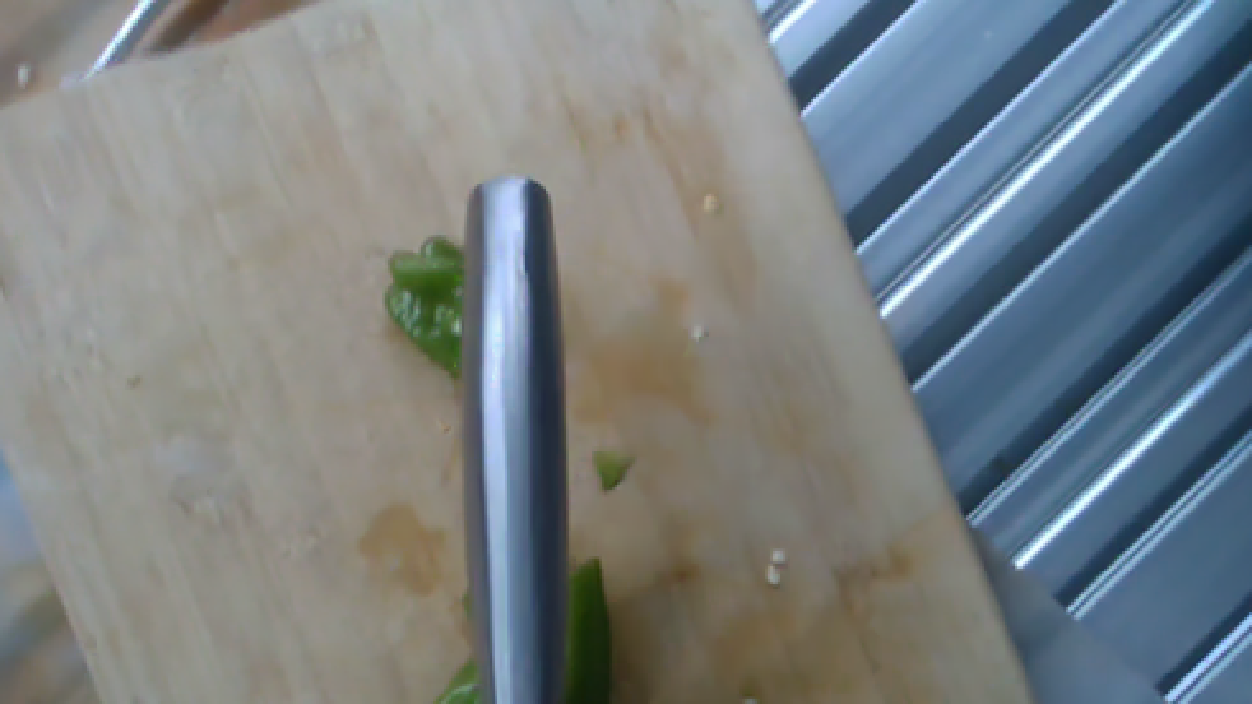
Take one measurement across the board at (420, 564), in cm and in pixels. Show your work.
Physical size ≈ 23.6 cm
Edges: (101, 693), (898, 372)
Size in pixels = √((898 − 101)² + (693 − 372)²) = 859 px
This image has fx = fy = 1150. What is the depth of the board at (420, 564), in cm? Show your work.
Depth = focal length × physical size / size in pixels = 1150 × 23.6 / 859 = 31.6 cm
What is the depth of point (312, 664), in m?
0.317
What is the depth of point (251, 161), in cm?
31.7
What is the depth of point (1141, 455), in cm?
33.8
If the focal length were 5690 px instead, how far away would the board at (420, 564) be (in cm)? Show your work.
Depth = focal length × physical size / size in pixels = 5690 × 23.6 / 859 = 156.3 cm
